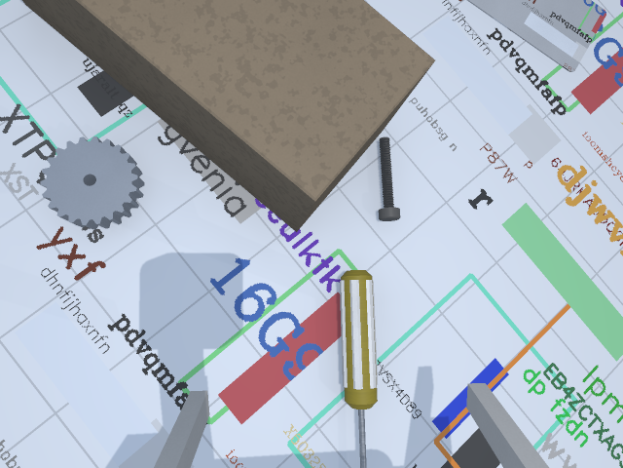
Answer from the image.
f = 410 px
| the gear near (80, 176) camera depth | 19.7 cm |
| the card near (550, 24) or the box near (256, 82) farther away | the card |
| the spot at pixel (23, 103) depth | 21.1 cm |
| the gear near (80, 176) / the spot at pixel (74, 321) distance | 6.9 cm |
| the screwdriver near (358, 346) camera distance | 19.7 cm |
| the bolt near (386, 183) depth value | 22.2 cm |
